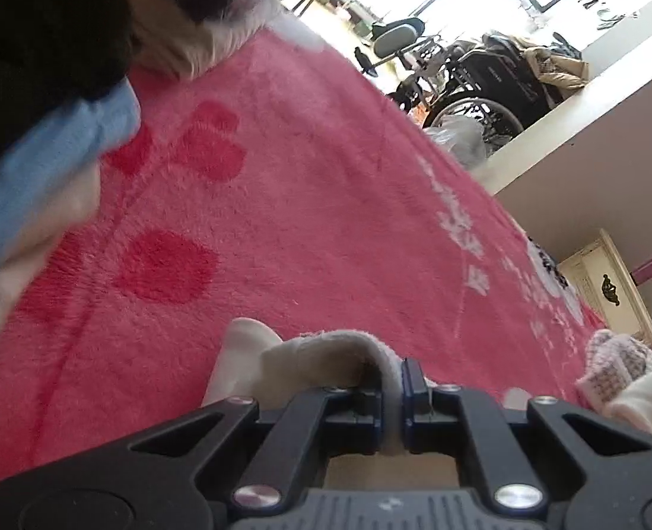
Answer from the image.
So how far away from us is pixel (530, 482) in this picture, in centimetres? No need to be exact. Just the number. 6
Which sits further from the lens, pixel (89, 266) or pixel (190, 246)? pixel (190, 246)
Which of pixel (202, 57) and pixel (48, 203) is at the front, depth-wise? pixel (48, 203)
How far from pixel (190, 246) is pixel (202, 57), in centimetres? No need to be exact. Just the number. 15
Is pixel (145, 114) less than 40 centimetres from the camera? Yes
